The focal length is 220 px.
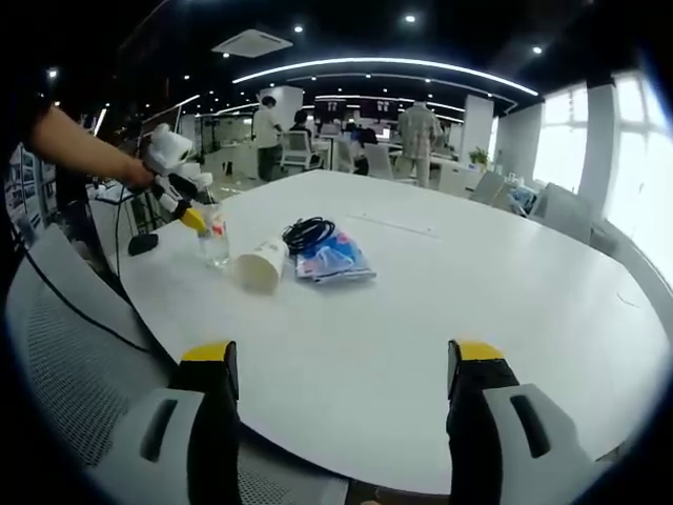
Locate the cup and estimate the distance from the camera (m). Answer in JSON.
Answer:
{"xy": [260, 264], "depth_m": 0.325}

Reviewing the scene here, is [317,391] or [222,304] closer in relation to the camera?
[317,391]

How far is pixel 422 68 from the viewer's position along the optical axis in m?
3.510

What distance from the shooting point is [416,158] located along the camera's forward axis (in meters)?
2.538

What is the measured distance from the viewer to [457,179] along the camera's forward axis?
2.816 metres

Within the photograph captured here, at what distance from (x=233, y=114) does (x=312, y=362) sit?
6527 millimetres

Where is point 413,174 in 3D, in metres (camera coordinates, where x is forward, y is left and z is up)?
(2.690, -0.950, 0.969)

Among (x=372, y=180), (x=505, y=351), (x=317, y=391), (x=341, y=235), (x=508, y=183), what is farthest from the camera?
(x=508, y=183)

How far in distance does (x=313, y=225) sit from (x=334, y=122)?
3504 mm

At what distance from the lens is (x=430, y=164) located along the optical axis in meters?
2.843

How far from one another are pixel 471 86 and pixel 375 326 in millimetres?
5822

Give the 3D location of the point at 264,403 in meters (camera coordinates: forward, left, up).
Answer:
(0.182, 0.081, -0.164)

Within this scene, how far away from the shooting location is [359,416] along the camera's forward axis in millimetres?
180

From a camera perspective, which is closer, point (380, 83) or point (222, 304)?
point (222, 304)

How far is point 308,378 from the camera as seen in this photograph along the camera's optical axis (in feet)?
0.717

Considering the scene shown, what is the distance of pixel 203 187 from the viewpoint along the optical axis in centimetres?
32.5

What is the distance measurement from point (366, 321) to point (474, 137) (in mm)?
5907

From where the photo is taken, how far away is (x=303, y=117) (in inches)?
112.19

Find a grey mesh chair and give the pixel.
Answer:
(63,347)

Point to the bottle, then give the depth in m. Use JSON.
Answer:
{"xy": [215, 240], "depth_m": 0.348}
